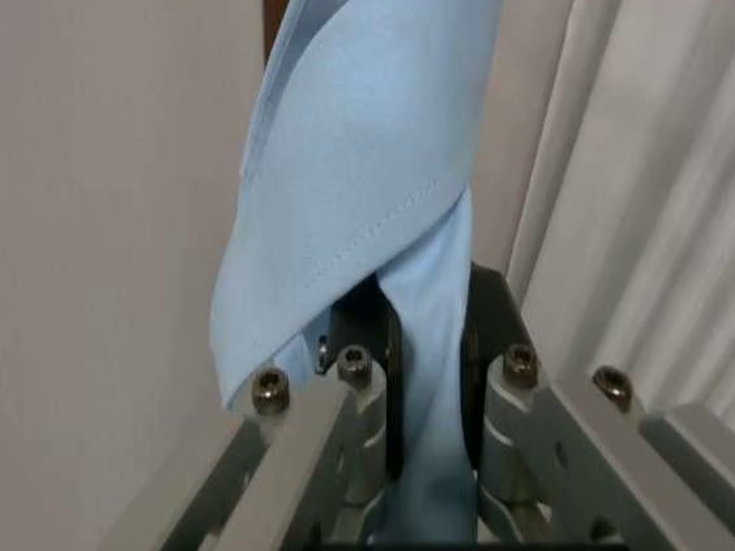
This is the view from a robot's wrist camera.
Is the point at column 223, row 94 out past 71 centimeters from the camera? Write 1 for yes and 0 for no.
0
